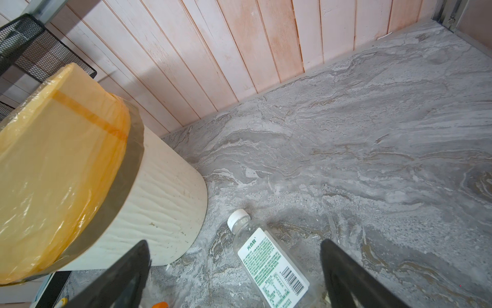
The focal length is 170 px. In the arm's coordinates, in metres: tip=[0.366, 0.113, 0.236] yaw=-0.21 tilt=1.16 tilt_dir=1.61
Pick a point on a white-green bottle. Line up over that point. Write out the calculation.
White-green bottle: pixel (274, 271)
Going straight down, the gripper lands at: (299, 269)
Gap right in the image ≈ -0.032 m
Gap up in the image ≈ -0.002 m
Image right, in the arm's axes = (cos(yaw), sin(yaw)) = (cos(-0.21), sin(-0.21)) = (0.978, -0.208)
Image up, in the arm's axes = (-sin(yaw), cos(yaw)) = (0.208, 0.978)
Move = gap right · image right + gap up · image up = -0.032 · (0.978, -0.208) + (-0.002) · (0.208, 0.978) = (-0.032, 0.005) m
Goal = tip + move = (0.366, 0.113) + (-0.032, 0.005) = (0.334, 0.118) m
Length of the move = √((-0.032)² + 0.005²) = 0.032 m
Lined up before moving (within 0.02 m)? 0.032 ≥ 0.02, so no
